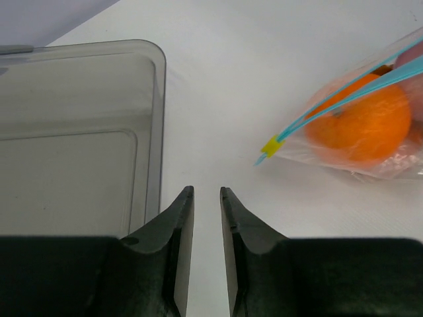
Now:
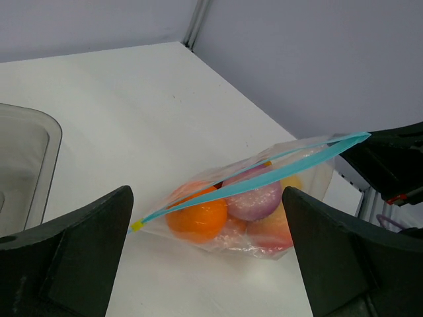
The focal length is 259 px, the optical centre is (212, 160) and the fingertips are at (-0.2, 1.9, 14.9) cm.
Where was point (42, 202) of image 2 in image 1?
[159, 136]
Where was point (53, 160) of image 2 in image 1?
[161, 90]
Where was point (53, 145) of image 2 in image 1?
[159, 74]
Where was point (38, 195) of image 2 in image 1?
[154, 130]
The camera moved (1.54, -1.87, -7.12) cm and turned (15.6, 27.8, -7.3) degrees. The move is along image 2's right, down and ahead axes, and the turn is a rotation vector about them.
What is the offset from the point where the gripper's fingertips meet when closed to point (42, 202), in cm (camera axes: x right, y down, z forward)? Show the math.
Same point in image 1: (159, 136)
Lens distortion: small
Without the rotation = (159, 136) rotated by (-15.6, -27.8, 7.3) degrees = (-2, 193)
Disparity in x = -2 - 42 = -44 px
Pixels from centre = -2 - 212 = -214 px
Depth = (focal length × move right - pixels from centre × move ahead) / disparity = (259 × 1.54 - (-214) × (-7.12)) / (-44) = (398.86 - 1523.68) / (-44) = -1124.82 / (-44) = 25.6 cm
Right of the camera ≈ -17.1 cm
Down from the camera ≈ 4.2 cm
From the fingertips = (right, down, depth) - fingertips = (-17.1, 4.2, 25.6) - (-0.2, 1.9, 14.9) = (-16.9, 2.3, 10.7) cm
Between the fingers? no
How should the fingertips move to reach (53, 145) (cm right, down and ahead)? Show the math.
Same point in image 1: (159, 74)
Lens distortion: small, but there's too little parallax to triangulate reliably
Depth by eye ≈ 31.2 cm
Right of the camera ≈ -19.5 cm
Down from the camera ≈ -1.9 cm
From the fingertips = (right, down, depth) - fingertips = (-19.5, -1.9, 31.2) - (-0.2, 1.9, 14.9) = (-19.3, -3.8, 16.3) cm
Between the fingers? no
